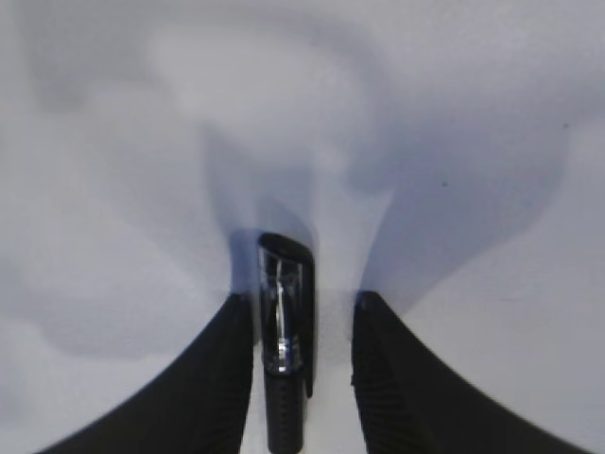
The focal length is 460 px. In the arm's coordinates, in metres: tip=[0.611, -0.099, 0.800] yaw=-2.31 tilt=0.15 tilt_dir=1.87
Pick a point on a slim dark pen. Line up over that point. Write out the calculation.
Slim dark pen: pixel (286, 267)
Where the gripper would land: (299, 306)
Error right in the image ≈ -0.003 m
Error up in the image ≈ 0.019 m
Image right, in the arm's axes = (cos(yaw), sin(yaw)) = (cos(-2.31), sin(-2.31)) = (-0.674, -0.739)
Image up, in the arm's axes = (-sin(yaw), cos(yaw)) = (0.739, -0.674)
Move = error right * image right + error up * image up = -0.003 * (-0.674, -0.739) + 0.019 * (0.739, -0.674) = (0.016, -0.011) m
Goal = tip + move = (0.611, -0.099) + (0.016, -0.011) = (0.627, -0.110) m
Distance to move = sqrt(0.016^2 + (-0.011)^2) = 0.019 m
Already lined up (within 0.02 m)? 0.019 < 0.02, so yes
